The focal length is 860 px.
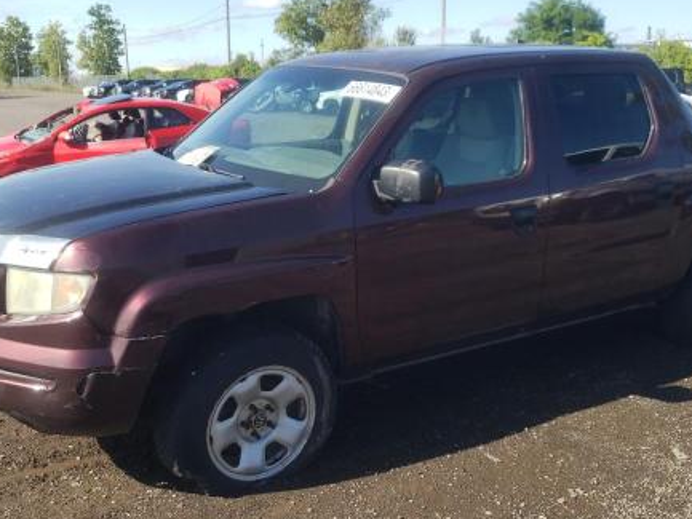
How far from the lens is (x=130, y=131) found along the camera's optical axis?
11.8m

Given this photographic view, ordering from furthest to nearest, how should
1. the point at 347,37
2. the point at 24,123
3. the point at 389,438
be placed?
the point at 347,37 → the point at 24,123 → the point at 389,438

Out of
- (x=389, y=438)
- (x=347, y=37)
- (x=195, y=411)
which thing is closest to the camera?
(x=195, y=411)

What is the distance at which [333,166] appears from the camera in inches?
150

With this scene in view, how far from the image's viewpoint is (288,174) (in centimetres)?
389

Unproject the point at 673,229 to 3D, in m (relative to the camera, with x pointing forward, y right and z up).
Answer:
(4.81, 1.87, 0.17)

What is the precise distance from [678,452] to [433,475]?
1.19m

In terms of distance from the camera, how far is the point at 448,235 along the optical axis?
12.9 feet

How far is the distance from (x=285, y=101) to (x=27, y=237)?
1622 mm

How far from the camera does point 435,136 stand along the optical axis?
402 centimetres

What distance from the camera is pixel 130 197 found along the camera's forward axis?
364cm

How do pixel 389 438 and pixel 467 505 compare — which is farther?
pixel 389 438

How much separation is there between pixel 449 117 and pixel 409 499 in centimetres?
177

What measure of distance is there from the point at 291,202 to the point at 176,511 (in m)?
1.35

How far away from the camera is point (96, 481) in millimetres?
3773

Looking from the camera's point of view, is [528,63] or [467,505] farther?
[528,63]

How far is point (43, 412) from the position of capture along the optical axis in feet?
10.8

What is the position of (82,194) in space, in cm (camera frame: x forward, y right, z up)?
(372, -113, 28)

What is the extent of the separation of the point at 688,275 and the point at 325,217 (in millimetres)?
2680

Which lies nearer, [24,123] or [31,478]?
[31,478]

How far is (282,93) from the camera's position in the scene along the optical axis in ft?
14.9

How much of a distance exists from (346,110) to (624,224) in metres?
1.65

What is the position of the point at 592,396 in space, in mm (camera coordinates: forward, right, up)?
(4626, 1343, -750)
